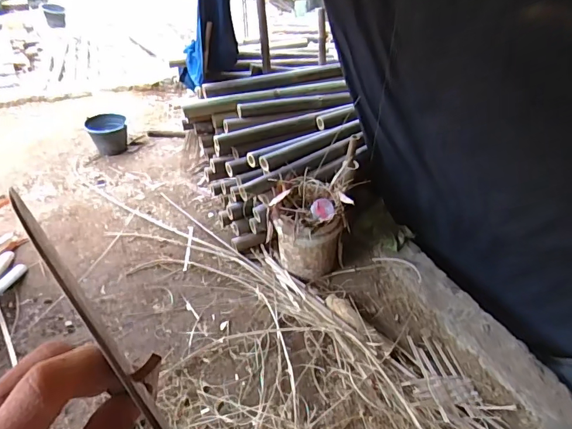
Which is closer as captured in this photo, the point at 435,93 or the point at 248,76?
the point at 435,93

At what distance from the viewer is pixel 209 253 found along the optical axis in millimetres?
2147

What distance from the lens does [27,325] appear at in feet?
5.939

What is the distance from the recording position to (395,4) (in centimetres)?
172.1

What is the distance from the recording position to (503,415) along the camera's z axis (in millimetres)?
1446

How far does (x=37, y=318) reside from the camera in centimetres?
183.1

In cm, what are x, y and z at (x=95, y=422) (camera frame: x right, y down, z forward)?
(-9.6, 10.6, 22.2)

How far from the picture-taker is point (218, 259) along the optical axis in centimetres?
211.1

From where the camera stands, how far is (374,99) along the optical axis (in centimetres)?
193.7

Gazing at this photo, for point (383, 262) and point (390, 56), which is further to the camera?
point (383, 262)

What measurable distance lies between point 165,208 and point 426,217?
1.387 meters

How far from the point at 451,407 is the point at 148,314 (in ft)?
4.179

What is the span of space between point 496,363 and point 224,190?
145.7cm

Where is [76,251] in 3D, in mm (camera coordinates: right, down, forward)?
(-1000, 181, 2128)

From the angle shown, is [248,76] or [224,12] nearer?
[224,12]

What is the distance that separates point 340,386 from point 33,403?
1537 mm

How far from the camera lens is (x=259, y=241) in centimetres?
208.2

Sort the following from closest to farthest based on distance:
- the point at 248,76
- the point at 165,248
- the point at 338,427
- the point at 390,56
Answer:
1. the point at 338,427
2. the point at 390,56
3. the point at 165,248
4. the point at 248,76

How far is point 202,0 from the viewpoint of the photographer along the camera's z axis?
7.253 feet

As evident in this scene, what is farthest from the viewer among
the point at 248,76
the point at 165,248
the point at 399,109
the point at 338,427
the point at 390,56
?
the point at 248,76

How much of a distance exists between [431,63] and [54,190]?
7.024ft

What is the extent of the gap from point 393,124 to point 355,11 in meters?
0.516

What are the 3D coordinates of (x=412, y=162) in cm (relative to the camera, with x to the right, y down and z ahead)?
(60.2, -24.6, 201.5)
